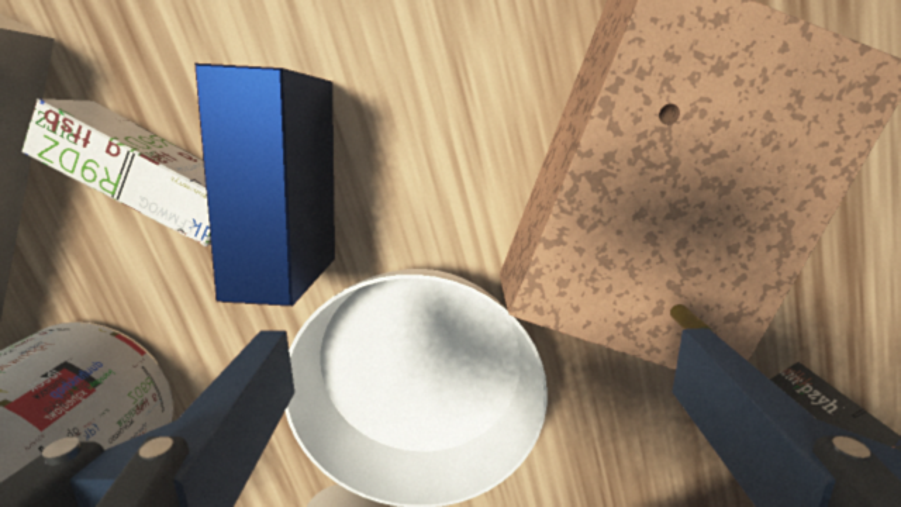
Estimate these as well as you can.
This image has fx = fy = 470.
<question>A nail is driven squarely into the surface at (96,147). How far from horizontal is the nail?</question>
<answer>around 90°</answer>
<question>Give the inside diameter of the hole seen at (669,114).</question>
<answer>around 0.6 cm</answer>
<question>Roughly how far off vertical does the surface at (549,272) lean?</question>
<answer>around 90°</answer>
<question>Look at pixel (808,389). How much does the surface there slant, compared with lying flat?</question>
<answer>around 90°</answer>
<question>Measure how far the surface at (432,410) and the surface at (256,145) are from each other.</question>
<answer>around 14.0 cm</answer>
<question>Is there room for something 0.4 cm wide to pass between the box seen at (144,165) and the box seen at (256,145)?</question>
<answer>yep</answer>
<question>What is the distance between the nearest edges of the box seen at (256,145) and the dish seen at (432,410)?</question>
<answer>around 0.8 cm</answer>
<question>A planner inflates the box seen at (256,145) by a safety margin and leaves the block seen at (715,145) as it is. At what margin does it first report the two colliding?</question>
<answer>around 7.1 cm</answer>
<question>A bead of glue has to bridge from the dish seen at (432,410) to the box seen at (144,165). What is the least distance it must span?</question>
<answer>around 4.6 cm</answer>
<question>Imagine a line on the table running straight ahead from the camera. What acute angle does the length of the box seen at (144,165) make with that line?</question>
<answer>around 65°</answer>
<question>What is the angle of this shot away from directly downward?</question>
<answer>around 16°</answer>
